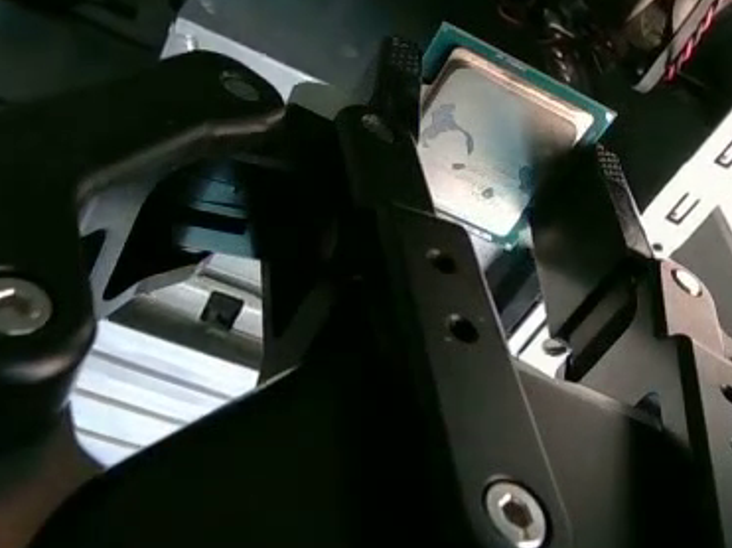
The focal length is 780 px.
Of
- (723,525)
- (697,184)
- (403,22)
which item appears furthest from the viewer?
(403,22)

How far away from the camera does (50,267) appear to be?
7.2 cm

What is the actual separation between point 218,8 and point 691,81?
0.14 meters

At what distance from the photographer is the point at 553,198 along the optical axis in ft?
0.49

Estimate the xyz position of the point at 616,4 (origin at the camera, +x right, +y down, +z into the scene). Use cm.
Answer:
(8.5, -9.2, 25.1)

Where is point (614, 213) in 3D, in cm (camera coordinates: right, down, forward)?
(4.3, -1.0, 13.0)

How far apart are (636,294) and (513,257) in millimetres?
126

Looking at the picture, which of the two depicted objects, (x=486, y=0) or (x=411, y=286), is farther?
(x=486, y=0)

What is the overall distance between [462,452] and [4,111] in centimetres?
6.0

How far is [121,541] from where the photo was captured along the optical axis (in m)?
0.06

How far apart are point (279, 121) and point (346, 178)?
0.01 m

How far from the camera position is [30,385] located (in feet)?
0.21

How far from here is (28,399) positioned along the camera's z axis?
6.6 centimetres

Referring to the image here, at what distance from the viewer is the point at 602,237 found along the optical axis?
131mm

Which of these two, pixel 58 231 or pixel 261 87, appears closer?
pixel 58 231

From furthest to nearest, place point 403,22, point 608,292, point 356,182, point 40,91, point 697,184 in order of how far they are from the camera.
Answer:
1. point 40,91
2. point 403,22
3. point 697,184
4. point 608,292
5. point 356,182

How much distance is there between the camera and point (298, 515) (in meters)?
0.07

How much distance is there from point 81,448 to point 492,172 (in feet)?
0.32

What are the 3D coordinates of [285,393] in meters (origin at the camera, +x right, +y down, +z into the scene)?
(-0.007, 0.011, 0.077)

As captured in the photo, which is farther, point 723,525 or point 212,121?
point 212,121

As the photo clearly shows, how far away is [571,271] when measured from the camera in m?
0.14

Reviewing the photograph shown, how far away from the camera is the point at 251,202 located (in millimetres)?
109
